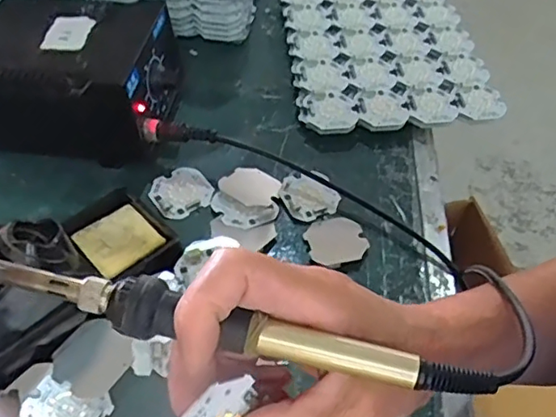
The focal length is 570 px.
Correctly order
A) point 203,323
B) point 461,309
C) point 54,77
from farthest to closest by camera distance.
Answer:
point 54,77, point 461,309, point 203,323

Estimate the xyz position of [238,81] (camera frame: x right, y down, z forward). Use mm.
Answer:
(-37, -124, 563)

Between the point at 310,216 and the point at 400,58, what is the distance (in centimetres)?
20.7

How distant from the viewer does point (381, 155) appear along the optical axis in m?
0.51

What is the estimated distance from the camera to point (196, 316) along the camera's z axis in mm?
195

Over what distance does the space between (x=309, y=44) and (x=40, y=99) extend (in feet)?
0.84

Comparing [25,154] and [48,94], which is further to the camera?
[25,154]

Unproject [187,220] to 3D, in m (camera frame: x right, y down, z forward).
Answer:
(-0.071, 0.009, 0.456)

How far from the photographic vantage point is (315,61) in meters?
0.56

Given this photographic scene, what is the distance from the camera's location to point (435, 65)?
55.6cm

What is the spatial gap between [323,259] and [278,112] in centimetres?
17.3

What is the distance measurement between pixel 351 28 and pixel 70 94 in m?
0.29

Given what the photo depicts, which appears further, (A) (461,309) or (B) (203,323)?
(A) (461,309)

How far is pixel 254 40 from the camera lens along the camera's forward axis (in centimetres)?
60.6

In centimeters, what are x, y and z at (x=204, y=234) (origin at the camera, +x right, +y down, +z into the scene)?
(-5.6, 2.0, 44.2)

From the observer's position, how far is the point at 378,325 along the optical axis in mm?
226

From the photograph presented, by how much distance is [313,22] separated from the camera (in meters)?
0.60

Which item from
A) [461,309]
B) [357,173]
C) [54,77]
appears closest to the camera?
[461,309]

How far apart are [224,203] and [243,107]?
123 millimetres

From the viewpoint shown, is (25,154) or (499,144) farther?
(499,144)

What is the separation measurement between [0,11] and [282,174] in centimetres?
26.1

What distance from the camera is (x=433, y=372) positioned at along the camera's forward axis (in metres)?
0.21

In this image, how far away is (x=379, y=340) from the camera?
22.3cm
